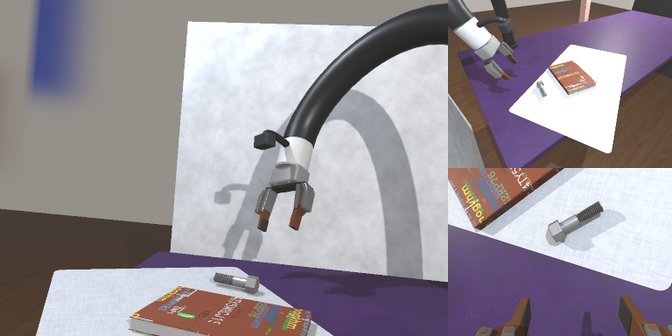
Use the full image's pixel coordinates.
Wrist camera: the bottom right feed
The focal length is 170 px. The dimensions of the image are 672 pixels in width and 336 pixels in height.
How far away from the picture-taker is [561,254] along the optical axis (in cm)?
24.5

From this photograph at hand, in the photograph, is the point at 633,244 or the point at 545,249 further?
the point at 545,249

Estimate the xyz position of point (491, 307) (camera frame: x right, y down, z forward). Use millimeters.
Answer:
(-102, 82, 260)

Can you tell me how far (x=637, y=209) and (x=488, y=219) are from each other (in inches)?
8.44

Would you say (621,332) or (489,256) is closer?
(621,332)

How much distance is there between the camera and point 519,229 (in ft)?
0.867

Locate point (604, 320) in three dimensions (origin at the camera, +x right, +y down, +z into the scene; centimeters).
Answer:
(5.7, 8.8, 22.3)

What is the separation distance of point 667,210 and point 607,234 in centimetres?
8.0

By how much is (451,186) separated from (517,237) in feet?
0.524

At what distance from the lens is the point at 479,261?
0.274m

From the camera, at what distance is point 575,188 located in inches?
9.94

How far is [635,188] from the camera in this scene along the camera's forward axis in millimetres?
234

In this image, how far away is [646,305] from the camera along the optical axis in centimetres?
21.5

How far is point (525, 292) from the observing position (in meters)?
0.251

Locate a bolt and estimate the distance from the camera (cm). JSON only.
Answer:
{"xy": [573, 221], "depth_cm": 22.7}

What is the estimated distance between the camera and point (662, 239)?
8.63 inches

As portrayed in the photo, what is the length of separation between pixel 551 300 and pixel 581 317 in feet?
0.151

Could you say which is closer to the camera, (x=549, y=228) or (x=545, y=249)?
(x=549, y=228)
